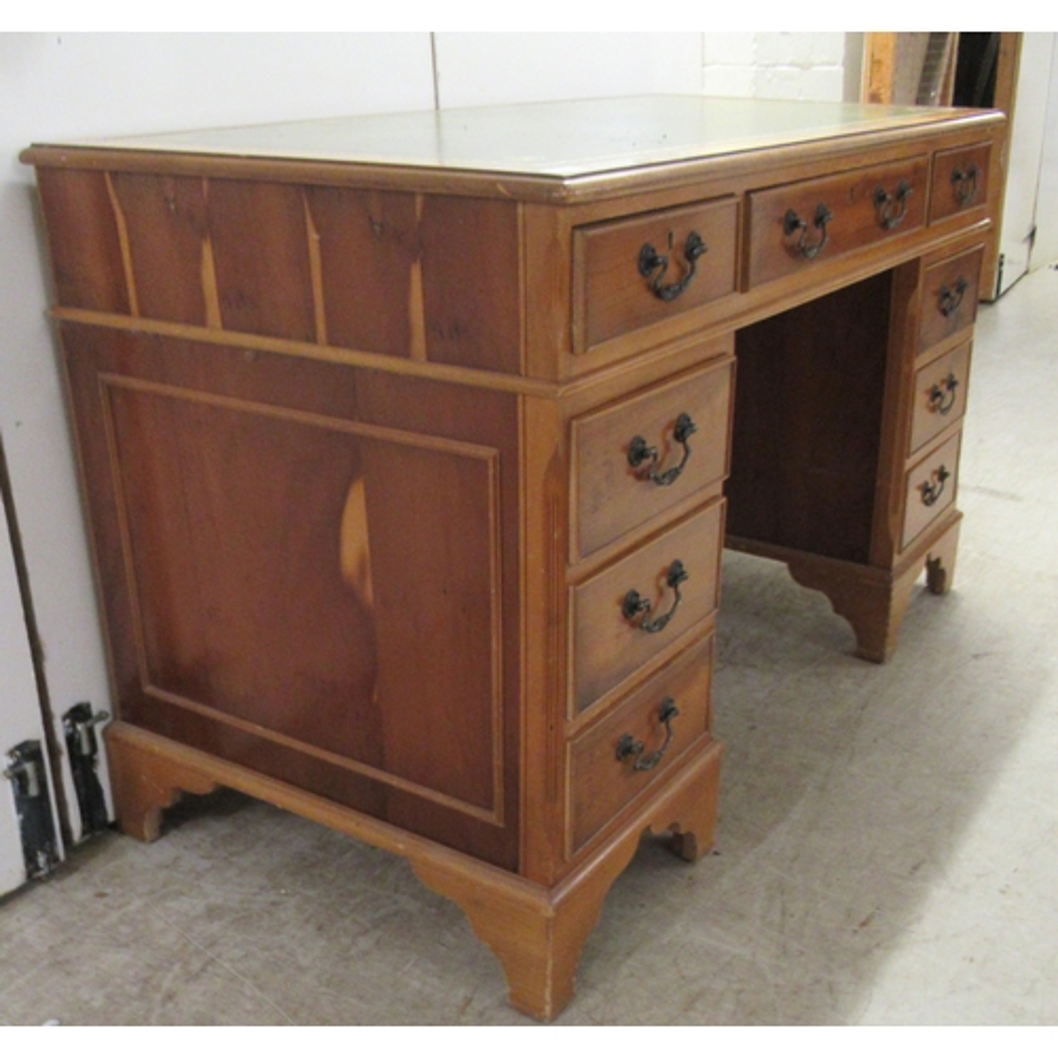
Q1. Report the depth value at the metal latch at x=85, y=764.
A. 8.42 meters
B. 2.11 meters
C. 1.06 meters
D. 4.22 meters
A1. B

Q2. What is the real-world size of the metal latch at x=85, y=764 at its longest?
A. 0.25 meters
B. 0.41 meters
C. 0.15 meters
D. 0.09 meters
A2. C

Q3. What is the Euclidean distance between the desk drawer at x=644, y=604 and the metal latch at x=85, y=764?
A. 0.47 meters
B. 0.70 meters
A3. B

